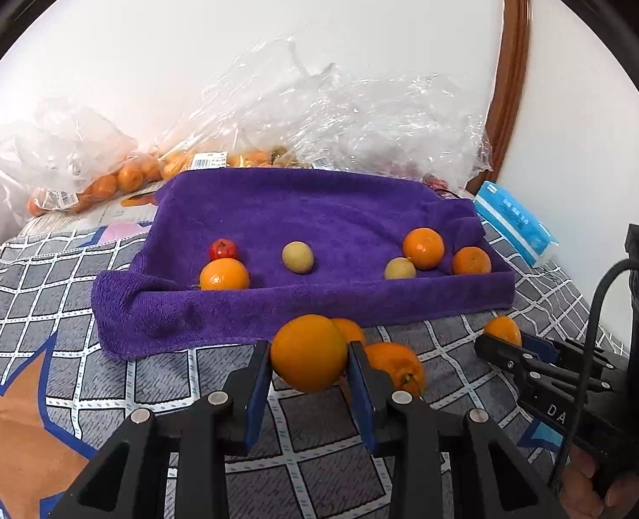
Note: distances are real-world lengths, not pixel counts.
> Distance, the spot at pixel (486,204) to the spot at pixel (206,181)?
roughly 16.5 inches
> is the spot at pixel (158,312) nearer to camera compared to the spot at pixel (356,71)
yes
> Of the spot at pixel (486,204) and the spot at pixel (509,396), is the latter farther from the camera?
no
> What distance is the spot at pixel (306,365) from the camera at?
roughly 3.9 inches
